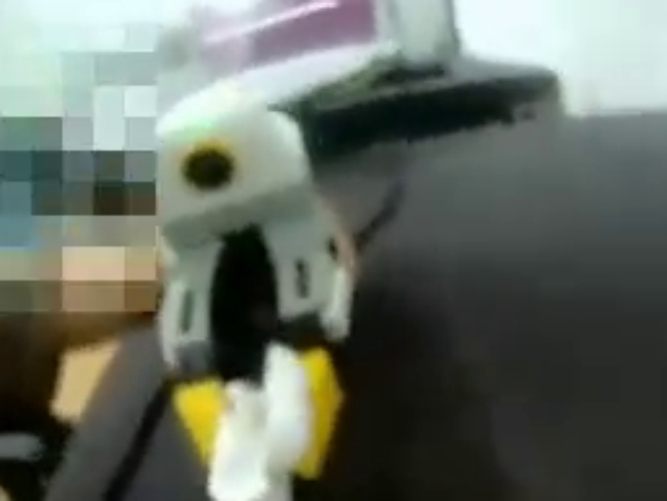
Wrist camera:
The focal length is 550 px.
What is the distance between the camera and pixel (580, 146)? Give it in m. 0.532 m.
Compared with the case at (242, 463), is pixel (569, 195) closer to the camera? No.
the depth at pixel (172, 203)? Give it in m. 0.248 m.
Is it pixel (388, 42) or pixel (530, 494) that's closer to the camera? Pixel (530, 494).
From the camera's point of view, which is nearer: pixel (429, 120) or pixel (580, 302)? Pixel (580, 302).
Length of the straight line joining the case at (242, 463) and pixel (172, 203)? Give it in m. 0.129 m.
Any idea how far pixel (388, 42) is from pixel (569, 195)? Give it in m. 0.398 m.
